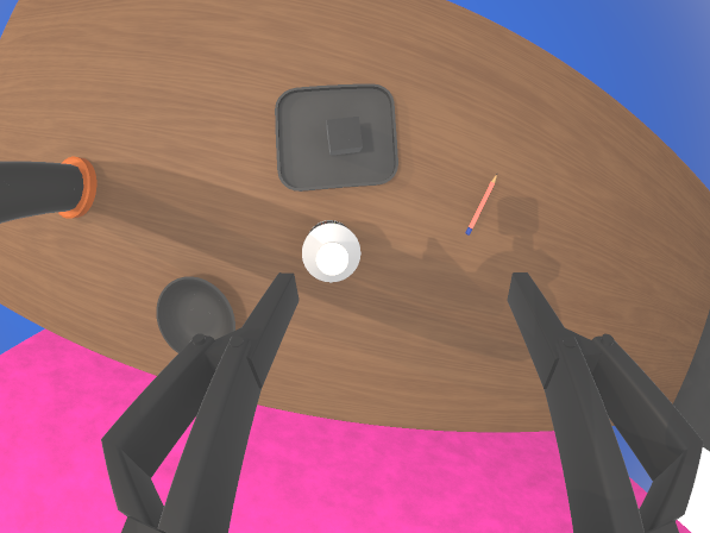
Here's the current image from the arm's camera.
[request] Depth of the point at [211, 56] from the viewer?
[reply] 14.2 inches.
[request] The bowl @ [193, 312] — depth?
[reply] 16.4 inches.
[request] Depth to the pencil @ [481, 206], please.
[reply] 16.8 inches.
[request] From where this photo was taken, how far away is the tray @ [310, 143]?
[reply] 15.5 inches.
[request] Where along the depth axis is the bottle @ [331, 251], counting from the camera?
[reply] 11.8 inches.
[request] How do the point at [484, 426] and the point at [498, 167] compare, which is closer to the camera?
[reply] The point at [498, 167].
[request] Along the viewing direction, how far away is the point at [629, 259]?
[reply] 18.9 inches.
